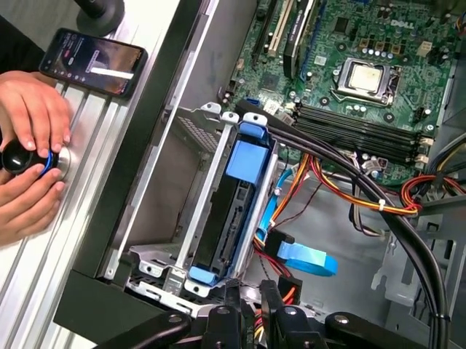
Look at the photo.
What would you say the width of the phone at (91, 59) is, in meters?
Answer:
~0.080 meters
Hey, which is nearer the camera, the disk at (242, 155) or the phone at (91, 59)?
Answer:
the disk
